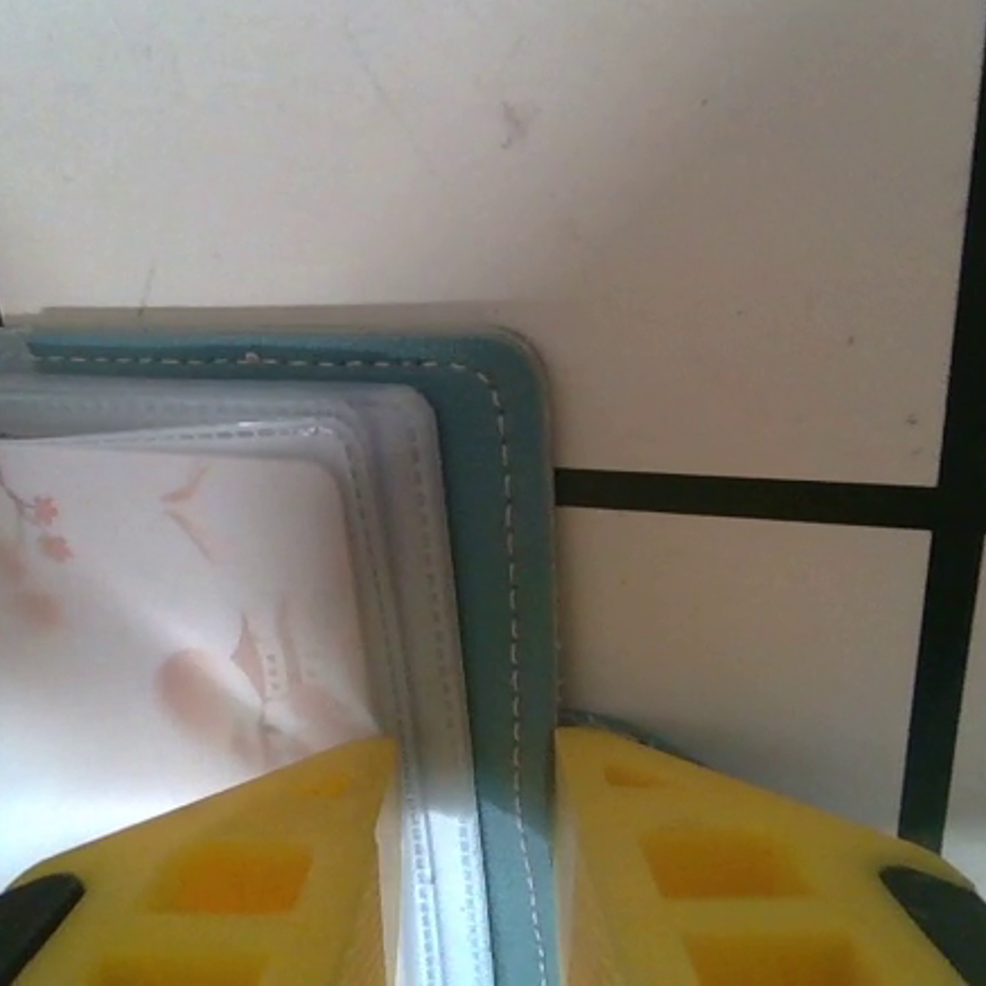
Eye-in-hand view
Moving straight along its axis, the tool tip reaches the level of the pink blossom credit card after 8 mm.
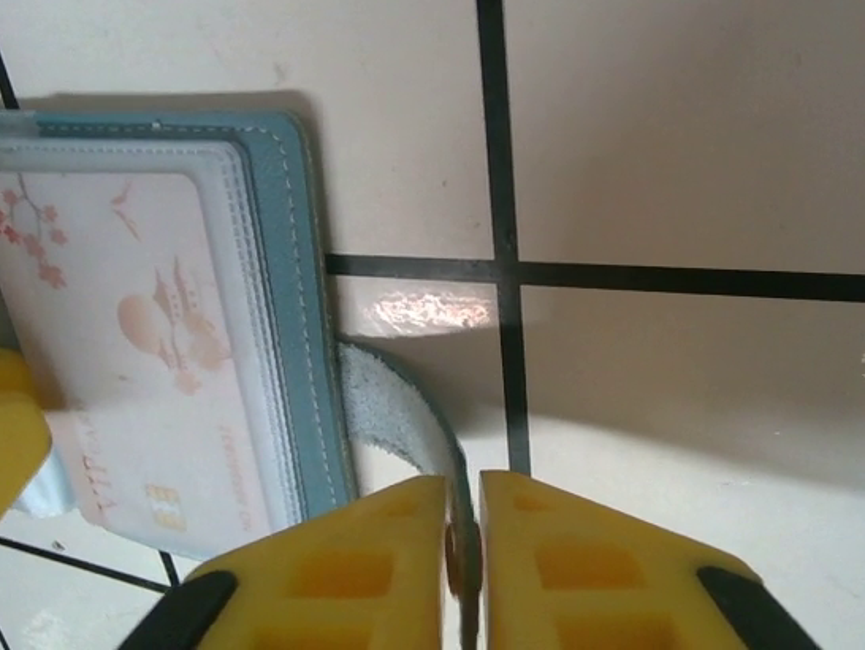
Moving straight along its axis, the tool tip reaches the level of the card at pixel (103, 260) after 37 mm.
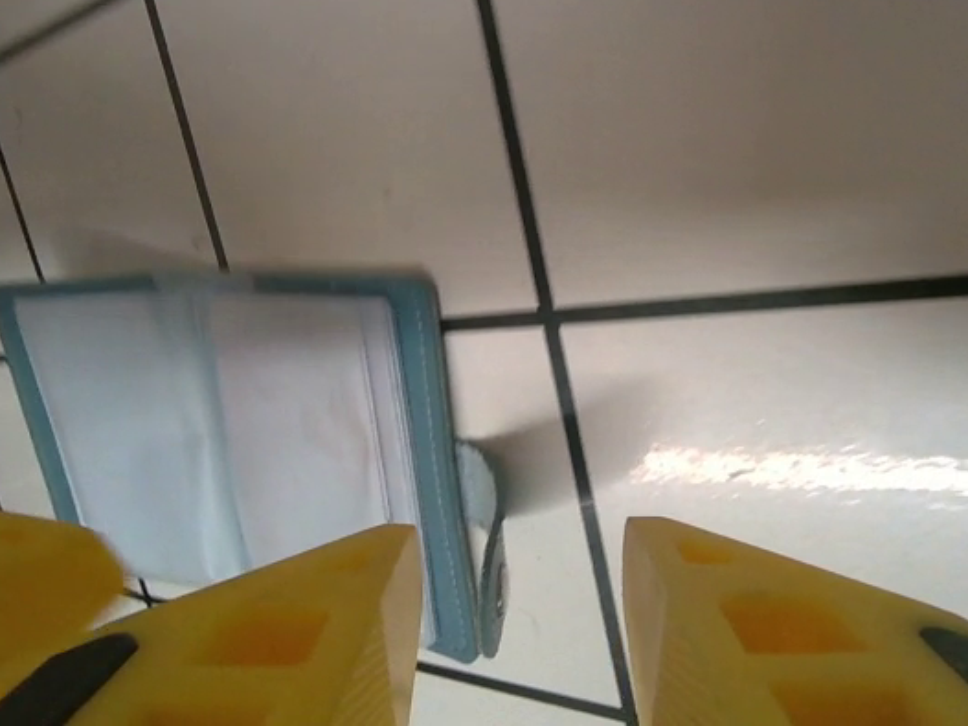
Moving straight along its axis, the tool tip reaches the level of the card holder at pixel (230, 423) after 100 mm.
